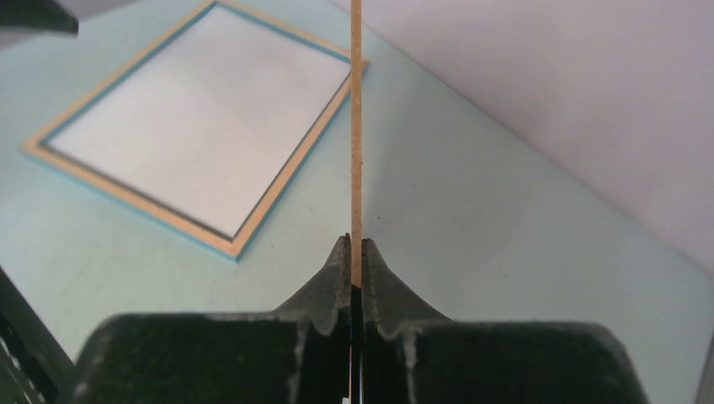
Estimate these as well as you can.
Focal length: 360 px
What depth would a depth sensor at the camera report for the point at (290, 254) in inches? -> 19.3in
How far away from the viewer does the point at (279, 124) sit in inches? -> 23.6in
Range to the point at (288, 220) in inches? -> 20.3in
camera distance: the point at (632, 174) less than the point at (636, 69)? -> no
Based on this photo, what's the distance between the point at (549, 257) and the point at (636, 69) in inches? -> 11.2in
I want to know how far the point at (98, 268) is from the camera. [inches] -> 17.5in
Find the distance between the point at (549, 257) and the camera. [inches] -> 21.8in
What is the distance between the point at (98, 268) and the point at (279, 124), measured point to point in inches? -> 12.8in
